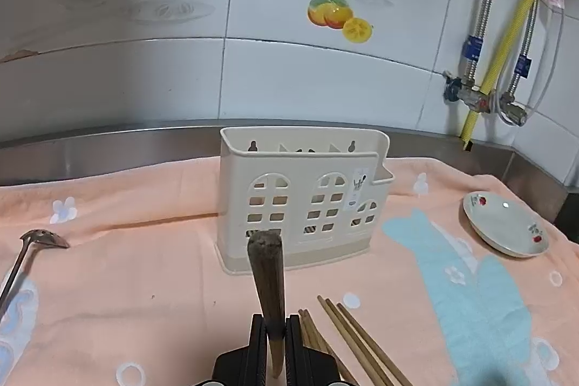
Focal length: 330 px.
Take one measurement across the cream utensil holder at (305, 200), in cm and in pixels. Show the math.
Real size ≈ 15.5 cm
Edge pixels: (304, 265), (307, 126)
Size in pixels = sqrt((307 - 304)^2 + (265 - 126)^2) = 139 px
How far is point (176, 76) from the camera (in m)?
0.35
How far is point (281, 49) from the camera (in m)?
0.37
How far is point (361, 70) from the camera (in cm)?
41.6
